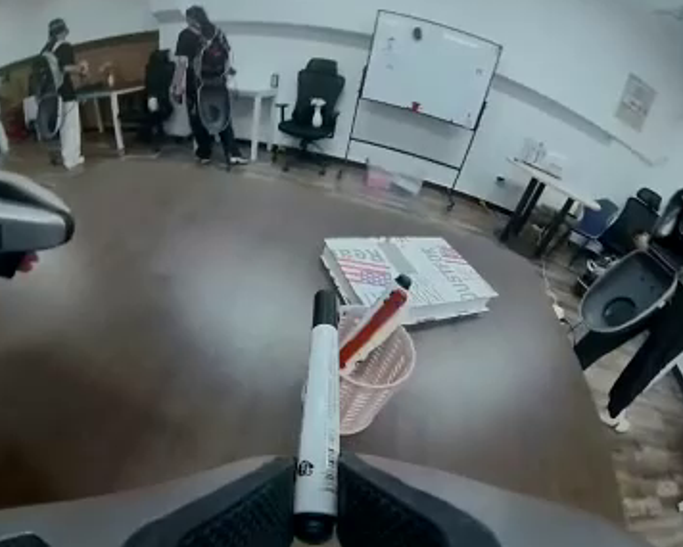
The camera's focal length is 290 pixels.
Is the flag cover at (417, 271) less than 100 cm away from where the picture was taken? yes
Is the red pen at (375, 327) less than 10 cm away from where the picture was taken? no
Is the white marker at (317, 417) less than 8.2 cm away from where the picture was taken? no
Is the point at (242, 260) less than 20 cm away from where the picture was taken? no
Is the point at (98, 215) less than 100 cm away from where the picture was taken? yes
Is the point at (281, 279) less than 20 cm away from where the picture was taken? no
